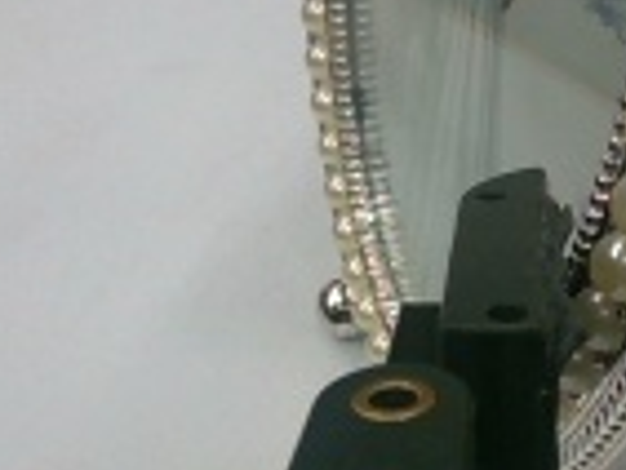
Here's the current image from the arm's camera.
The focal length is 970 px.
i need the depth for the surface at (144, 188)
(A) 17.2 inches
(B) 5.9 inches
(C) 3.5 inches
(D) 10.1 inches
(D)

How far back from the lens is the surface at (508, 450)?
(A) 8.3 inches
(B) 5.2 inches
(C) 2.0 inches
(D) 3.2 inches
(D)

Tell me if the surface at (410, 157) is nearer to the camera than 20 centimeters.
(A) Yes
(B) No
(A)

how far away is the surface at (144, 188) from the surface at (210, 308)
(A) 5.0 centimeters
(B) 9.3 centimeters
(A)

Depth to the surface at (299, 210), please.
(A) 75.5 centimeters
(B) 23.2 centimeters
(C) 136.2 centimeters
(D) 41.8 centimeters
(B)

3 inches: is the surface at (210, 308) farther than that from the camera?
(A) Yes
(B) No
(A)

